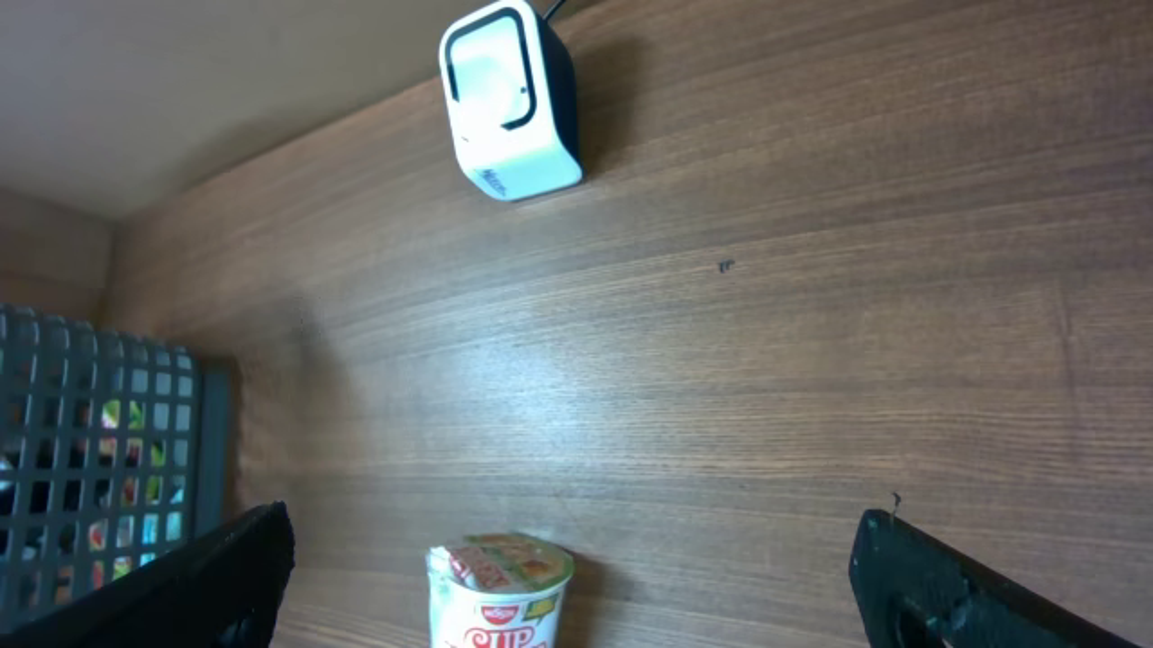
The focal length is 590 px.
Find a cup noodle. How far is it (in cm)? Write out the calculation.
Location: (498, 575)
Edges: (431, 591), (562, 591)
Apparent size = 562 − 431 = 131 px
Actual size ≈ 8.1 cm
Depth = focal length × actual size / apparent size = 590 × 8.1 / 131 = 36.5 cm
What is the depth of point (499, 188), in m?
0.47
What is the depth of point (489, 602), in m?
0.34
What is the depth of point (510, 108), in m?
0.42
